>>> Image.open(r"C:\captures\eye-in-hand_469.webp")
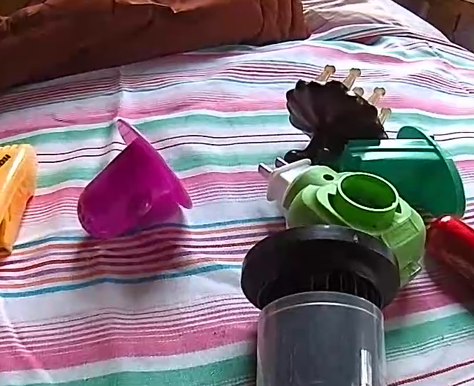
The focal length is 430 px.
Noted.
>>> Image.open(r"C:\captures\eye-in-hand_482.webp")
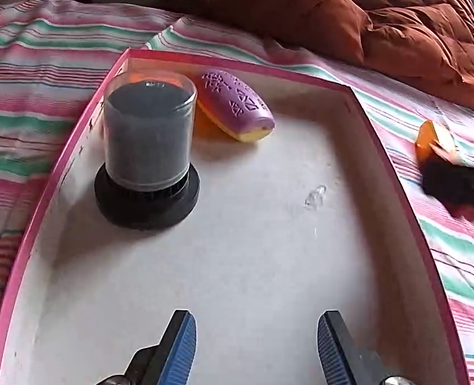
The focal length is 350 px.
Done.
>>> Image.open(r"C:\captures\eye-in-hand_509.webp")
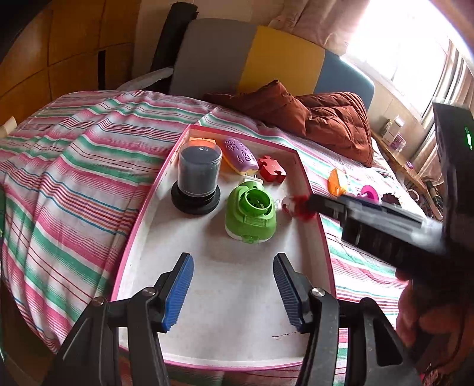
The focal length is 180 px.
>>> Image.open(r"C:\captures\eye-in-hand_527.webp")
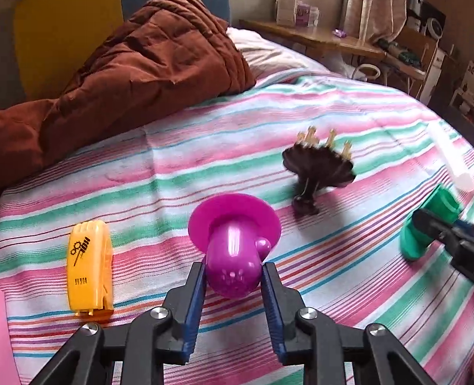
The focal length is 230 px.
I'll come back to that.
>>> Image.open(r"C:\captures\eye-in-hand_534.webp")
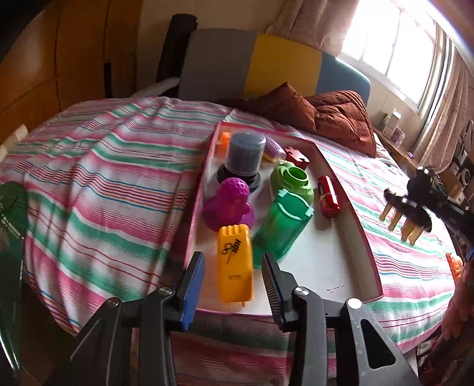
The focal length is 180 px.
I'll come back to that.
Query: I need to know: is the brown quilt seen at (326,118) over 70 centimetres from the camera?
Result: No
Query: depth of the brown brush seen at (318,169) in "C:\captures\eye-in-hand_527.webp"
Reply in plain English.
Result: From where the picture was taken, the brown brush seen at (318,169) in "C:\captures\eye-in-hand_527.webp" is about 17.3 centimetres away.
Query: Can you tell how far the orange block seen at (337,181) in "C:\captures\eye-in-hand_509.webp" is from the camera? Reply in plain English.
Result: The orange block seen at (337,181) in "C:\captures\eye-in-hand_509.webp" lies at roughly 28.7 centimetres from the camera.
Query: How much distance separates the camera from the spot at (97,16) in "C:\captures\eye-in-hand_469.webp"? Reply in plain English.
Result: The z-distance from the camera to the spot at (97,16) in "C:\captures\eye-in-hand_469.webp" is 32.4 centimetres.
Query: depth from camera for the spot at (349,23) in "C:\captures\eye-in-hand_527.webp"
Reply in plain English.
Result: The spot at (349,23) in "C:\captures\eye-in-hand_527.webp" lies at roughly 105.2 centimetres from the camera.
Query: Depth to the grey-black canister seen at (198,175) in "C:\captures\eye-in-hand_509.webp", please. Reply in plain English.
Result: The distance from the camera to the grey-black canister seen at (198,175) in "C:\captures\eye-in-hand_509.webp" is 16.5 centimetres.
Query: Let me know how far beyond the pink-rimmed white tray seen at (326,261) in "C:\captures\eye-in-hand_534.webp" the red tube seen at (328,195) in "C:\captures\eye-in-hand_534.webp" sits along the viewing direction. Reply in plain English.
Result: The offset in depth of the red tube seen at (328,195) in "C:\captures\eye-in-hand_534.webp" relative to the pink-rimmed white tray seen at (326,261) in "C:\captures\eye-in-hand_534.webp" is 4.2 centimetres.
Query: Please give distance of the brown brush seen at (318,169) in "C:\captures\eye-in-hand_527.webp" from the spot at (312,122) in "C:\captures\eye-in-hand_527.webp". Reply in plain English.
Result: The direct distance between the brown brush seen at (318,169) in "C:\captures\eye-in-hand_527.webp" and the spot at (312,122) in "C:\captures\eye-in-hand_527.webp" works out to 13.5 centimetres.
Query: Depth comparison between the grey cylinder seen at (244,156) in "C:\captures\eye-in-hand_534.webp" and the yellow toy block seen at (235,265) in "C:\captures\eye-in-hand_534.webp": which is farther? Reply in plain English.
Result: Of the grey cylinder seen at (244,156) in "C:\captures\eye-in-hand_534.webp" and the yellow toy block seen at (235,265) in "C:\captures\eye-in-hand_534.webp", the one farther from the camera is the grey cylinder.
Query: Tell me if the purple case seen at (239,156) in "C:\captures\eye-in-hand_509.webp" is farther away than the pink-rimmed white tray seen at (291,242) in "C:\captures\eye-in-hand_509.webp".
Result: Yes
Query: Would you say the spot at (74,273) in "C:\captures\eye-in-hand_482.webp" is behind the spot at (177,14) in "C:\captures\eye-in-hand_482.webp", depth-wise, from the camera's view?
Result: No
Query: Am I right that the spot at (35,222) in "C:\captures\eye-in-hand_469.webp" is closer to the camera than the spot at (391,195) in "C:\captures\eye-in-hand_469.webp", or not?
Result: No
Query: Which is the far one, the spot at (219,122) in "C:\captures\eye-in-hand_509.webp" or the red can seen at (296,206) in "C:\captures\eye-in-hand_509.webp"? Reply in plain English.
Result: Measured from the camera, the farther of the spot at (219,122) in "C:\captures\eye-in-hand_509.webp" and the red can seen at (296,206) in "C:\captures\eye-in-hand_509.webp" is the spot at (219,122) in "C:\captures\eye-in-hand_509.webp".
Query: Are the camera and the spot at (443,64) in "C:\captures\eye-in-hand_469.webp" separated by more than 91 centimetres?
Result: No
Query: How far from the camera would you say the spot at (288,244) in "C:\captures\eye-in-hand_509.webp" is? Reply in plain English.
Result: The estimated depth of the spot at (288,244) in "C:\captures\eye-in-hand_509.webp" from the camera is 19.8 centimetres.
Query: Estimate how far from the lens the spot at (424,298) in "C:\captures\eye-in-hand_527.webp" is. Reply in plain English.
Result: The camera depth at the spot at (424,298) in "C:\captures\eye-in-hand_527.webp" is 13.2 centimetres.
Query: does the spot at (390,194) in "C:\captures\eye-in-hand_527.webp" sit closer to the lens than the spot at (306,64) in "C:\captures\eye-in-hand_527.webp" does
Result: Yes
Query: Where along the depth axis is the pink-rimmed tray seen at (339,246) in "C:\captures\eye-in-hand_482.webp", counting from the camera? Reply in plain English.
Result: The pink-rimmed tray seen at (339,246) in "C:\captures\eye-in-hand_482.webp" appears at a camera distance of 18.6 centimetres.
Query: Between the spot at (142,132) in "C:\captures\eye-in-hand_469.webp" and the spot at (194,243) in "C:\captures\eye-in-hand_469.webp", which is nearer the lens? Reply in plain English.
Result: Looking at the spot at (194,243) in "C:\captures\eye-in-hand_469.webp" and the spot at (142,132) in "C:\captures\eye-in-hand_469.webp", what sits nearer the lens is the spot at (194,243) in "C:\captures\eye-in-hand_469.webp".
